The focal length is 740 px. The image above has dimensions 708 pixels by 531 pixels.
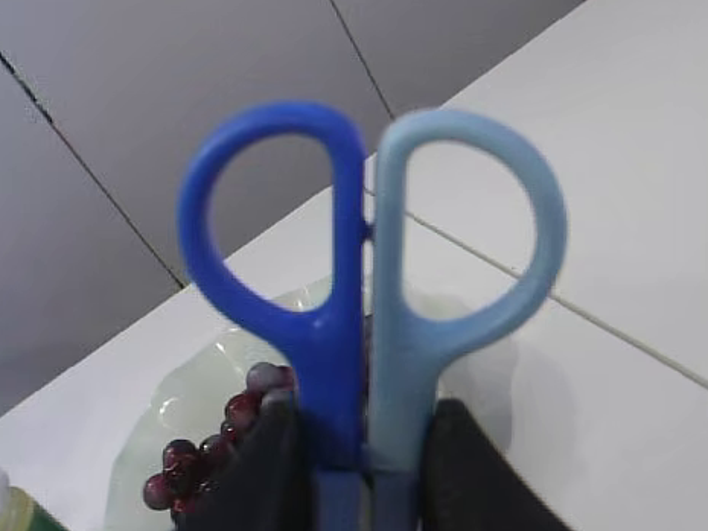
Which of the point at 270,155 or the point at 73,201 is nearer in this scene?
the point at 73,201

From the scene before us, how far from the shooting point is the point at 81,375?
0.708 m

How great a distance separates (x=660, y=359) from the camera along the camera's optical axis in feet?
1.289

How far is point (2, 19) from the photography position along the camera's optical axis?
2.998ft

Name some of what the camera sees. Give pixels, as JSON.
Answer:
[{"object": "scissors", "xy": [366, 280]}]

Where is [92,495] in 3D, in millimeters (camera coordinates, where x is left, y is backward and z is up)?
(189, -546, -166)

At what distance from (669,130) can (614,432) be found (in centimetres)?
28.2

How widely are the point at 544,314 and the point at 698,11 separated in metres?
0.396

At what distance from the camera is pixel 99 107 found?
3.242 ft

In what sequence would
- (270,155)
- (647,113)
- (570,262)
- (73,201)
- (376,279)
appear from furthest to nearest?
(270,155) > (73,201) > (647,113) > (570,262) > (376,279)

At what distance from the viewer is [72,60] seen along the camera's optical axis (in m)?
0.959

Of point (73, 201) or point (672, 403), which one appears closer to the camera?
point (672, 403)

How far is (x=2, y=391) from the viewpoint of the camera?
3.417ft

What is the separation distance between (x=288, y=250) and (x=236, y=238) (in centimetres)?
43.5

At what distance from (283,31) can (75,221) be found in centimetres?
39.0

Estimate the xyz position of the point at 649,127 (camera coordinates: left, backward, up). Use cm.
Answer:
(-22.7, -57.4, 10.7)

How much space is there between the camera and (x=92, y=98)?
0.982 m

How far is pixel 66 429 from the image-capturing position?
2.099 feet
